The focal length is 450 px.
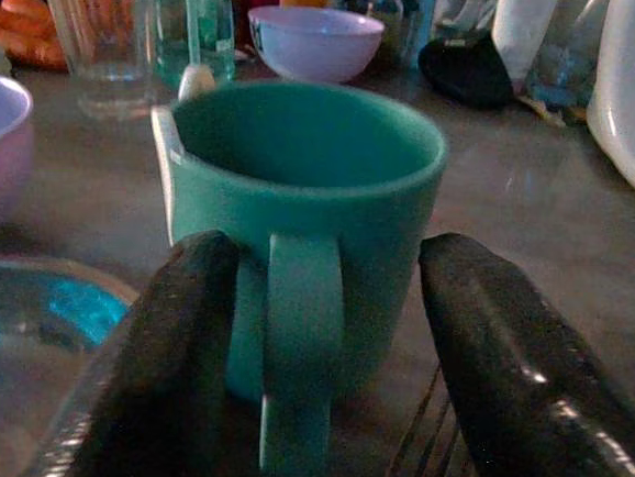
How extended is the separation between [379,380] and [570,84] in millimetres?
450

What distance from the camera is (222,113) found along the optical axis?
0.157 meters

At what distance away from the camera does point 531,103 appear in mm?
458

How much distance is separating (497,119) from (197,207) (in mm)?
391

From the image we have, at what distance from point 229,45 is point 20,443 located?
0.375m

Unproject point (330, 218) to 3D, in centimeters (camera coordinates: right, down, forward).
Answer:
(0.3, -0.4, 9.7)

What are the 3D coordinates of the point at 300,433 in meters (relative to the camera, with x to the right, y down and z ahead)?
(-0.003, 0.037, 0.085)

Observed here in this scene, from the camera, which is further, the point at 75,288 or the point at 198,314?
the point at 75,288

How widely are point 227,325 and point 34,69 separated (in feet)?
1.543

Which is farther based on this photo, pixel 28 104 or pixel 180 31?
pixel 180 31

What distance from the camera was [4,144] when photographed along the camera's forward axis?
0.583 feet

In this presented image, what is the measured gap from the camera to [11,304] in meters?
0.155

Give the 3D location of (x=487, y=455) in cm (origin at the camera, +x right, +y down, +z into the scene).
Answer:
(2.5, 3.1, 6.5)

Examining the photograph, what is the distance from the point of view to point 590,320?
0.202 m

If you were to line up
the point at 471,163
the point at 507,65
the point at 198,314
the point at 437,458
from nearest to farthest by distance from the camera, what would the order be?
the point at 198,314 → the point at 437,458 → the point at 471,163 → the point at 507,65

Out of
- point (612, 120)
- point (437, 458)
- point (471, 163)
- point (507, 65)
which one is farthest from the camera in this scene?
point (507, 65)

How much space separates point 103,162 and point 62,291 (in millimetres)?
155

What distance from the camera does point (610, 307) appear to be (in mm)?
211

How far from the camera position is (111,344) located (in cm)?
6.2

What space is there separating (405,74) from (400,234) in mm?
486

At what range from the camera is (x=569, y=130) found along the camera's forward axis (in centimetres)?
41.8

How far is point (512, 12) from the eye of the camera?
1.434 feet

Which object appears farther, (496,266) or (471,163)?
(471,163)
